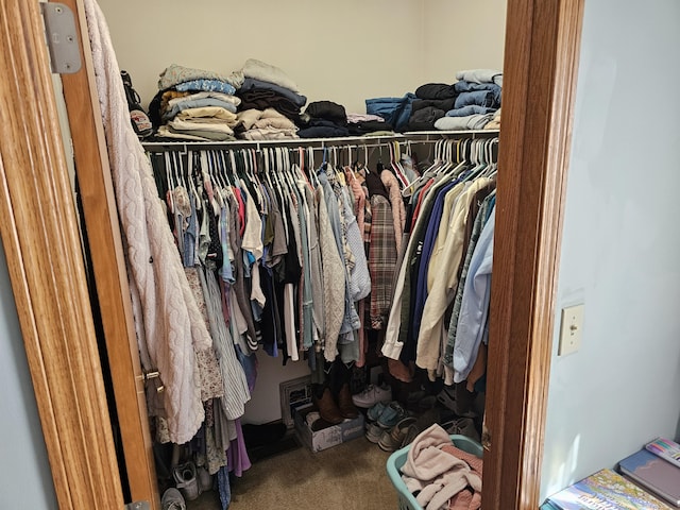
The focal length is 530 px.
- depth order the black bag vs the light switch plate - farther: black bag
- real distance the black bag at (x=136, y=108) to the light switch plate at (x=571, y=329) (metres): 1.6
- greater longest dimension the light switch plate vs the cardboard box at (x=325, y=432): cardboard box
